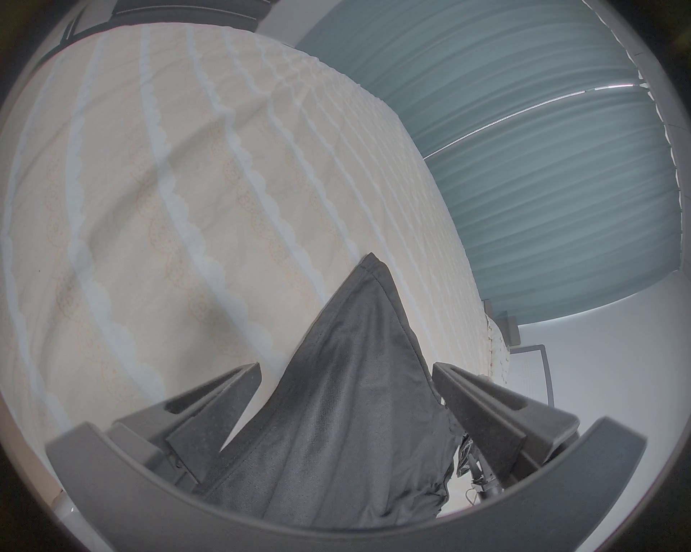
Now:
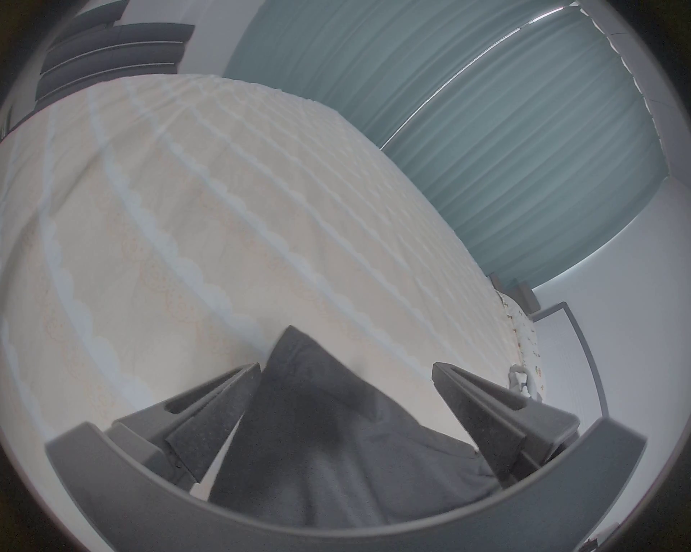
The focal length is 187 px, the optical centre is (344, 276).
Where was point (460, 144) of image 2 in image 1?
[492, 178]
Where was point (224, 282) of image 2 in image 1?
[346, 221]
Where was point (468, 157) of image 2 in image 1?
[496, 191]
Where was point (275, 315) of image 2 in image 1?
[365, 248]
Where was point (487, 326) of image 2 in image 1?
[468, 331]
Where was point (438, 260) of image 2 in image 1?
[445, 265]
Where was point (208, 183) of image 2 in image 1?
[334, 160]
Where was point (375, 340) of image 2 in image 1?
[403, 286]
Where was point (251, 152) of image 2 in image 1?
[351, 145]
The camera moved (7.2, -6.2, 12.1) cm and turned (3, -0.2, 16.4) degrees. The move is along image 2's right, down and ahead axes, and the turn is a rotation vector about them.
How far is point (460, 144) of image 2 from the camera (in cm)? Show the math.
Same point in image 1: (492, 178)
Lens distortion: too large to triangulate
Depth ~ 90.0 cm
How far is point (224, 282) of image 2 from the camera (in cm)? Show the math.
Same point in image 1: (346, 221)
Lens distortion: too large to triangulate
Depth ~ 12.1 cm
